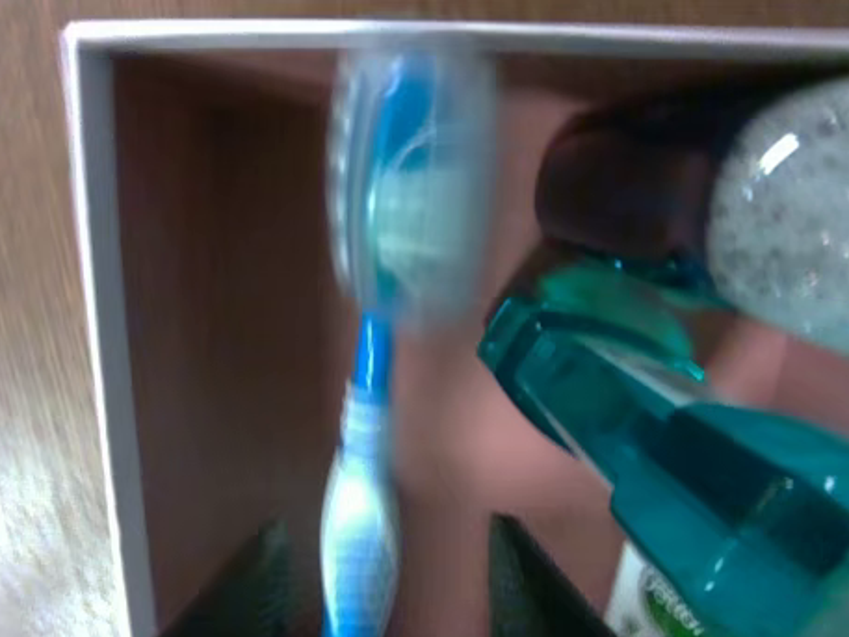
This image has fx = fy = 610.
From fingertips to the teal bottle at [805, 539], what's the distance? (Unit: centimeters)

Around 5.8 centimeters, I'd say.

